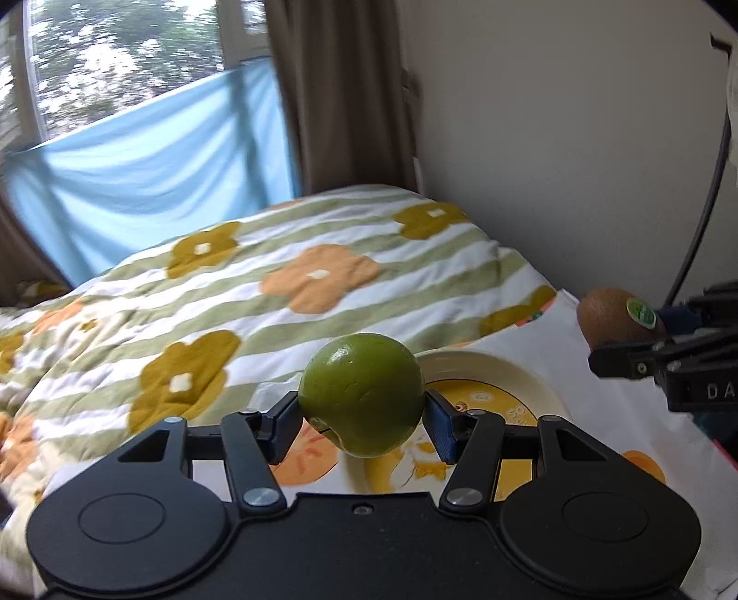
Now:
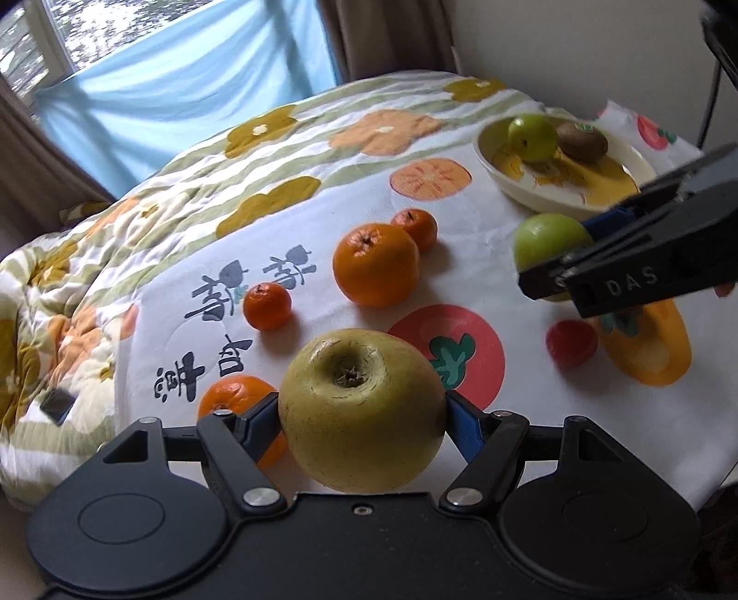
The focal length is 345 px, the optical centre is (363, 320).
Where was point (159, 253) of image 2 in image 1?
[91, 381]
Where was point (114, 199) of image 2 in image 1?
[69, 285]
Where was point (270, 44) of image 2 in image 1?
[231, 142]
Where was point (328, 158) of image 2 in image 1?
[254, 308]
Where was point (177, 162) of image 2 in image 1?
[123, 268]
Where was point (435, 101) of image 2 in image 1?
[381, 236]
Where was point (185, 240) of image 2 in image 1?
[113, 376]
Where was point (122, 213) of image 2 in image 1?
[65, 318]
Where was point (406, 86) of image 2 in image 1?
[356, 211]
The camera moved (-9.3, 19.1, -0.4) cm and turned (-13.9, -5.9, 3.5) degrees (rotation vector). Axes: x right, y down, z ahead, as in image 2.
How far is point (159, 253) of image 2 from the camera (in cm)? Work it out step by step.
Same point in image 1: (91, 381)
Lens distortion: too large to triangulate
Estimated depth ≈ 74.6 cm
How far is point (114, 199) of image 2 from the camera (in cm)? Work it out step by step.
Same point in image 1: (69, 285)
Lens distortion: too large to triangulate
Estimated depth ≈ 124.9 cm
